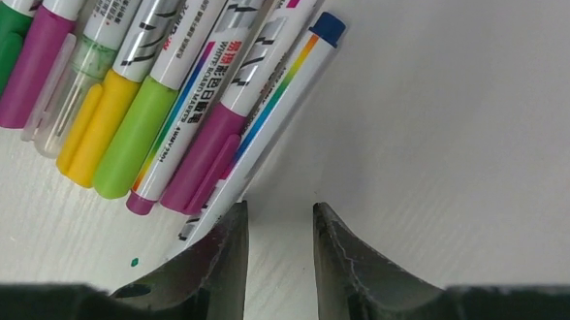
Does the magenta cap at column 51, row 28 lie on the left-hand or right-hand side of the gripper?
=> Left.
Give the distance from the end effector fingertips to the yellow cap at column 108, row 101.
=> 0.068 meters.
